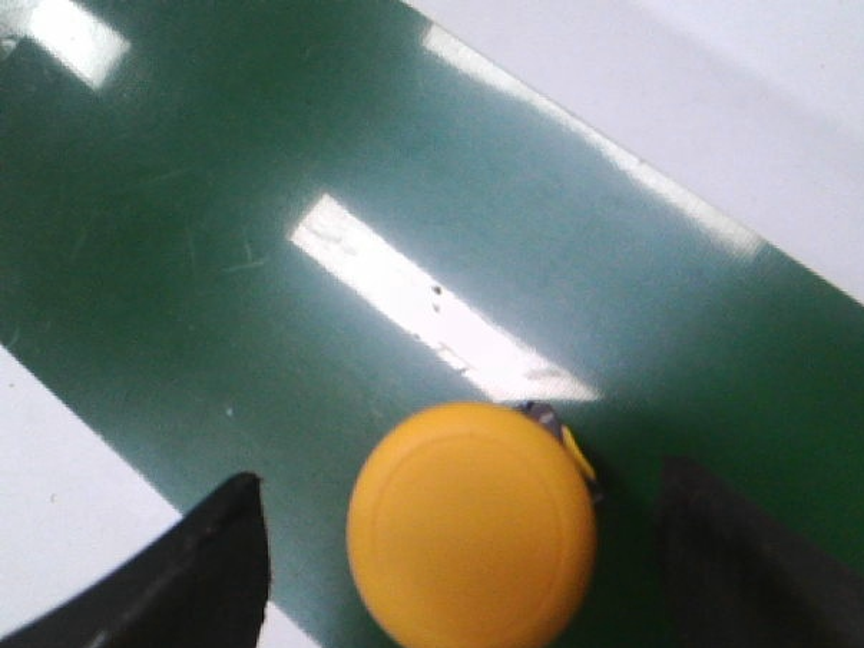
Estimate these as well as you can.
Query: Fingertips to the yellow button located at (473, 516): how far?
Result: roughly 1.1 cm
